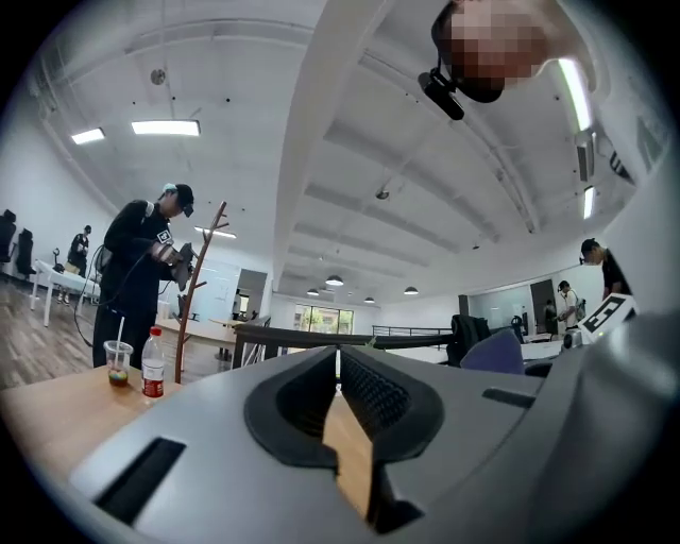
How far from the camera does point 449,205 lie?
9.602ft

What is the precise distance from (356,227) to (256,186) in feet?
9.134

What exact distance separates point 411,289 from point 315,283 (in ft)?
14.104

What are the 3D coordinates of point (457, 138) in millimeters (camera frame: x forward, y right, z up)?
(1687, 1783, 1990)

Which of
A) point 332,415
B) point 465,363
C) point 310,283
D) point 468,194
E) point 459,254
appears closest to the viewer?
point 465,363

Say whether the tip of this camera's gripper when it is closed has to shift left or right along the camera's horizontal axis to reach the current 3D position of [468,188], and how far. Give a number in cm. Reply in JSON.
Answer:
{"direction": "right", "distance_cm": 264.8}

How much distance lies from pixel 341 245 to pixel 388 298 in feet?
12.282

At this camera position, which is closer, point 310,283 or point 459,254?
point 459,254

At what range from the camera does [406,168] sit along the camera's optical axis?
8.125ft

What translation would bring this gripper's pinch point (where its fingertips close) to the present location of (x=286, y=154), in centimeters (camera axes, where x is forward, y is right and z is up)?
(89.3, -39.7, 90.4)

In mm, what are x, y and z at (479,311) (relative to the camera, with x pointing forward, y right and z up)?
(5443, 5964, -1784)

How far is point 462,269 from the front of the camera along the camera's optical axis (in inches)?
206.35

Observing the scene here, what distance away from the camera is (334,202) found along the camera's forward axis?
3.487 metres

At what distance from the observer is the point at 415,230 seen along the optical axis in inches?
168.82

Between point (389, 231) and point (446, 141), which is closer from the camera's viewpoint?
point (446, 141)

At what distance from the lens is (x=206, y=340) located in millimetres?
1078

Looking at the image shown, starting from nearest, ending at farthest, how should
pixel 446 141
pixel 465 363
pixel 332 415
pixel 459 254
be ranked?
pixel 465 363
pixel 332 415
pixel 446 141
pixel 459 254

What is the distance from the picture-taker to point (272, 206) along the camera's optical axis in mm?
3999

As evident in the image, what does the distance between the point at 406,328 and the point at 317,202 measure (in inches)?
238.94

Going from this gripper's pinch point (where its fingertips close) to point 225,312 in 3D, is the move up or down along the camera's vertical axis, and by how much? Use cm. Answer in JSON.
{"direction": "down", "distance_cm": 128.1}

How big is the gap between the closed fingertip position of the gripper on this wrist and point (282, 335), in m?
0.671

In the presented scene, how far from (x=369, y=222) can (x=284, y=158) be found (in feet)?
11.058

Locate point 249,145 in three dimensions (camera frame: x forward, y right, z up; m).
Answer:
(2.247, -1.631, 2.267)

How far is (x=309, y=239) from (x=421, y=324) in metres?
5.581

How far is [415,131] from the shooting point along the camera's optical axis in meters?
1.787

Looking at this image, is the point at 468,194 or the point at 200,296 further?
the point at 200,296

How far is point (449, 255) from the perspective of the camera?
555.0cm
